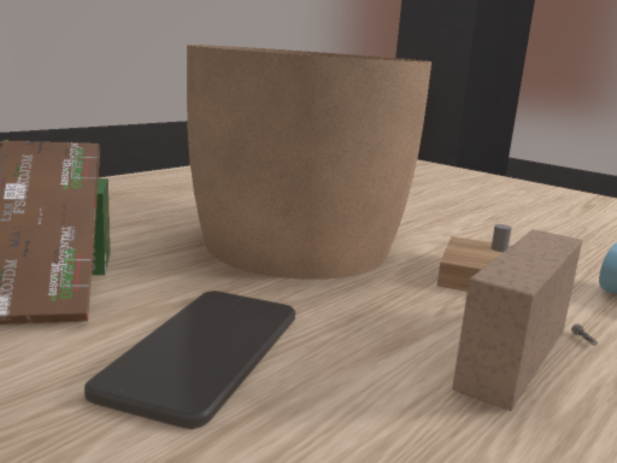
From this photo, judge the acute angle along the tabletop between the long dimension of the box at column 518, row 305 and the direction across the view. 56°
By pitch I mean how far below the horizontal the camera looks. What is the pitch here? 17°
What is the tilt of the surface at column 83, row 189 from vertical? 51°
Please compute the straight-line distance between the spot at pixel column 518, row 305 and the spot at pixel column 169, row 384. 18.4 cm
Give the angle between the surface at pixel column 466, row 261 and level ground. 2°
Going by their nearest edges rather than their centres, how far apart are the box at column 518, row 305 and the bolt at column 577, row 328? 0.5 cm
